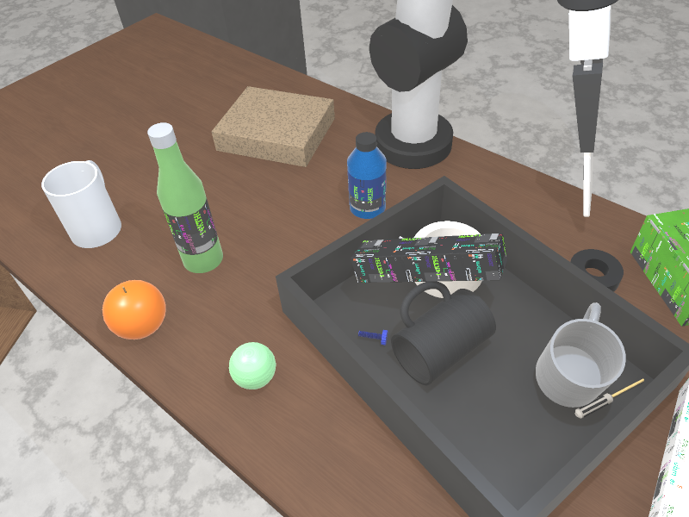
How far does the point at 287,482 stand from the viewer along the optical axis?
65.1cm

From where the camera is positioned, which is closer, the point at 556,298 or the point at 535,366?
the point at 535,366

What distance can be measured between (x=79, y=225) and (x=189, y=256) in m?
0.182

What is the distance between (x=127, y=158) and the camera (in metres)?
1.056

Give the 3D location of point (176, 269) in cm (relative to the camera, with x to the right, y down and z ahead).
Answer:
(-24.7, 1.6, 87.1)

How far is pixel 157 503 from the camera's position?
1.285 m

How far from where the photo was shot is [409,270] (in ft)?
2.355

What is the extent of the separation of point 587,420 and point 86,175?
0.774m

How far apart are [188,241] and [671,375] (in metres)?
0.613

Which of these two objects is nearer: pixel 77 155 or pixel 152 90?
pixel 77 155

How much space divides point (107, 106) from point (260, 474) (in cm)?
83.7

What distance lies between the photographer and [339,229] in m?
0.910

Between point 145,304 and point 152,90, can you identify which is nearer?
point 145,304

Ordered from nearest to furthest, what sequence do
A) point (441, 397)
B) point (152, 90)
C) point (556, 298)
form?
point (441, 397) → point (556, 298) → point (152, 90)

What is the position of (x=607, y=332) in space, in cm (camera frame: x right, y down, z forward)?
(28.3, 7.9, 63.5)

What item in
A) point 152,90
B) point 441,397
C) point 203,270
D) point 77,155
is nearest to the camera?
point 441,397

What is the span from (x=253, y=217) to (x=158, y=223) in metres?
0.151

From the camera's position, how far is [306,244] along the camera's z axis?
0.893m

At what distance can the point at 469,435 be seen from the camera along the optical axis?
2.212ft

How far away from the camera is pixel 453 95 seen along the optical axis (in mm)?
2283

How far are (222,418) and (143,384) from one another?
0.387 ft

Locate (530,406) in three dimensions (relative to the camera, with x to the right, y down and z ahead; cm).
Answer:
(22.0, 17.4, 69.5)

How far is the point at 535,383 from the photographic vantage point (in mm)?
715
